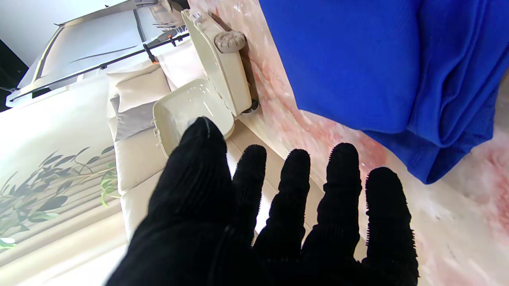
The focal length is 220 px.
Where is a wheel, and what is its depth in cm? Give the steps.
Pixel: (230, 40)
Edge pixels: (215, 43), (245, 40)
Size in pixels = √((245 - 215)² + (43 - 40)²) = 30 px
True size ≈ 5.7 cm
Depth = focal length · true size / size in pixels = 220 · 5.7 / 30 = 41.8 cm
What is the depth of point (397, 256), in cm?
9.0
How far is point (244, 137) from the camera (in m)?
0.594
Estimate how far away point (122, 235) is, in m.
0.421
